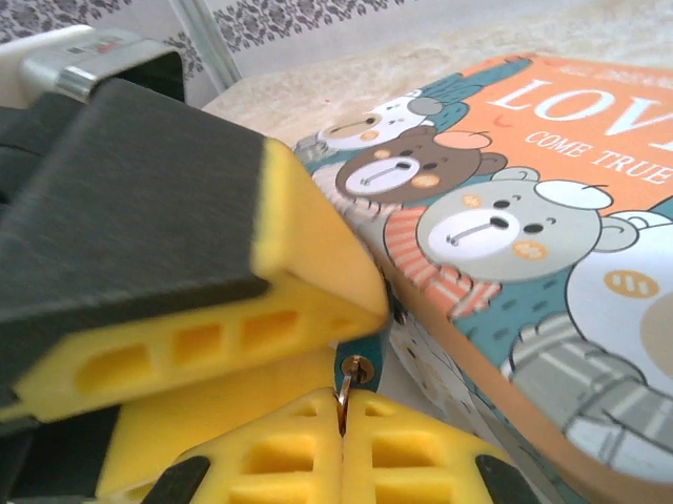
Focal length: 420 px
The surface at (18, 459) vs the surface at (339, 51), which is nearer the lens?
Answer:
surface at (18, 459)
Tell me how far into the scene the surface at (541, 214) sits, measured from the camera. Use mm. Digits only.
Answer:
104
distance from camera to the surface at (300, 117) in mm? Digits only.
Answer:
470
Please estimate how far the surface at (541, 214) lies from the surface at (339, 51). Use mm. Digits only.
Answer:
621
Along the optical axis, what's the offset from the surface at (553, 313) to the surface at (453, 129) in mm? Digits only.
Answer:
72
Give me the depth of the surface at (488, 313). Use mm. Digits only.
Answer:
86
Based on this photo, what's the distance between the surface at (453, 129) and the surface at (300, 117) in mm? Digits only.
Answer:
346
